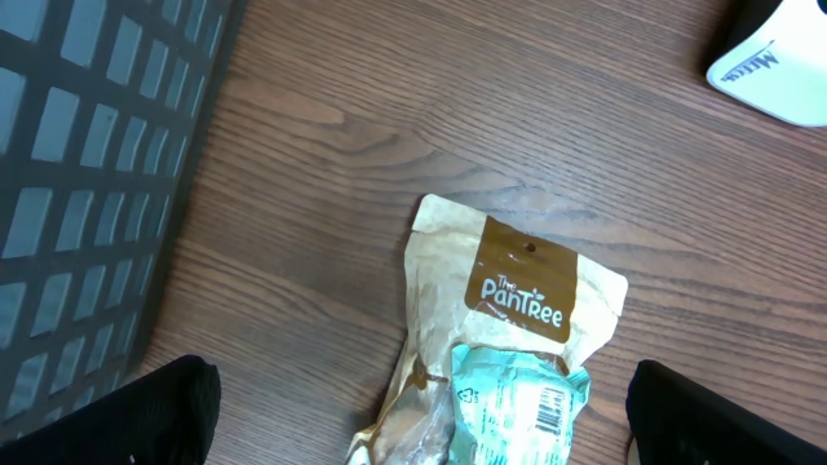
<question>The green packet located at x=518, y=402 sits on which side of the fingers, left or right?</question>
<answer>Right.</answer>
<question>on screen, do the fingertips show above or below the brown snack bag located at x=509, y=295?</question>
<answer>Below.</answer>
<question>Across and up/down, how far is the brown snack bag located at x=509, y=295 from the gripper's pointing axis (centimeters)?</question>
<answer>5.8cm right, 7.4cm down.</answer>
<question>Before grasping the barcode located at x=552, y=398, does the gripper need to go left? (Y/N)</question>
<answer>N.</answer>
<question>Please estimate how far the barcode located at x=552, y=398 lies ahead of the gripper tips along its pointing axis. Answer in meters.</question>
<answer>Approx. 0.101m.</answer>
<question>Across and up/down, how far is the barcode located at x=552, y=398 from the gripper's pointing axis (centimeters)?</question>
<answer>7.8cm right, 11.6cm down.</answer>
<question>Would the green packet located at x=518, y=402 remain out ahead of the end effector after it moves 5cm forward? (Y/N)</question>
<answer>Y.</answer>
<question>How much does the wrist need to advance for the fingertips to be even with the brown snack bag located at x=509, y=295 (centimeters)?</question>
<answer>Approx. 14.3cm.</answer>
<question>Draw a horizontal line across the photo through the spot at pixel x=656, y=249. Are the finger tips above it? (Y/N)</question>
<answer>N.</answer>
